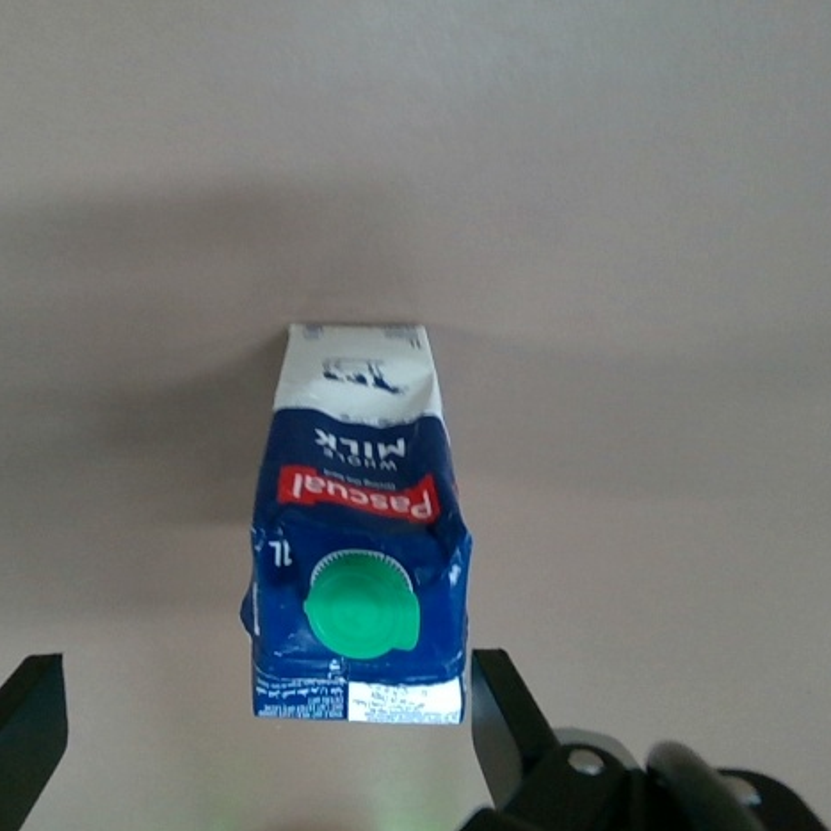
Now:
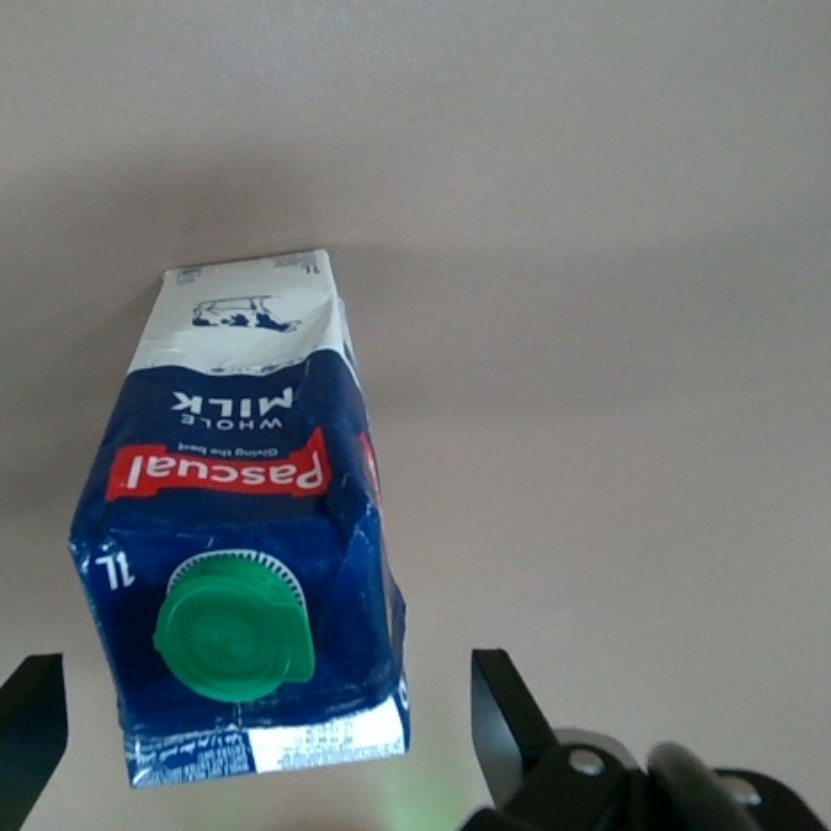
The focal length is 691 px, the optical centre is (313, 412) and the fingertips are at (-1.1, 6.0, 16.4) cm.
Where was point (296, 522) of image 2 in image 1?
[413, 538]
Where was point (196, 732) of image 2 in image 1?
[313, 679]
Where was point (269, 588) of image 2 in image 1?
[393, 580]
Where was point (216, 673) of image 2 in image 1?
[343, 635]
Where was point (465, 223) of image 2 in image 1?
[544, 322]
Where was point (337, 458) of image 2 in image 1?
[444, 498]
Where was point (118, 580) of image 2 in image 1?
[281, 560]
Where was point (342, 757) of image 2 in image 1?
[413, 718]
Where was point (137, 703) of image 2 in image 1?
[276, 651]
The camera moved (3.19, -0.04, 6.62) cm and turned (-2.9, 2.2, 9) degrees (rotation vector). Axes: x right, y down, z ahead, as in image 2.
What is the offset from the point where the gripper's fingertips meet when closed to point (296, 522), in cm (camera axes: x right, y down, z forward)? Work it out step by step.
Same point in image 1: (413, 538)
Lens distortion: small
With the camera's turn undone = (413, 538) rotated by (2.9, -2.2, -9) degrees = (401, 487)
Parallax in x = 401 - 296 = 105 px
Pixels from centre = 401 - 313 = 88 px
Depth = (focal length · move right - pixels from centre · move ahead) / parallax = (691 · 3.19 - 88 · 6.62) / 105 = (2204.29 - 582.56) / 105 = 1621.73 / 105 = 15.4 cm
Right of the camera = (x - centre x) · depth / focal length = (296 - 313) · 15.4 / 691 = -0.4 cm
Down from the camera = (y - centre y) · depth / focal length = (522 - 412) · 15.4 / 691 = 2.5 cm
From the fingertips = (right, down, depth) - fingertips = (-0.4, 2.5, 15.4) - (-1.1, 6.0, 16.4) = (0.7, -3.5, -1.0) cm
Between the fingers? no
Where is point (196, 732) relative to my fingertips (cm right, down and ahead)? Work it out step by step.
Same point in image 1: (313, 679)
Lens distortion: small
With the camera's turn undone = (313, 679) rotated by (2.9, -2.2, -9) degrees = (325, 638)
Parallax in x = 325 - 196 = 129 px
Pixels from centre = 325 - 313 = 12 px
Depth = (focal length · move right - pixels from centre · move ahead) / parallax = (691 · 3.19 - 12 · 6.62) / 129 = (2204.29 - 79.44) / 129 = 2124.85 / 129 = 16.5 cm
Right of the camera = (x - centre x) · depth / focal length = (196 - 313) · 16.5 / 691 = -2.8 cm
Down from the camera = (y - centre y) · depth / focal length = (732 - 412) · 16.5 / 691 = 7.6 cm
From the fingertips = (right, down, depth) - fingertips = (-2.8, 7.6, 16.5) - (-1.1, 6.0, 16.4) = (-1.7, 1.6, 0.1) cm
Between the fingers? maybe
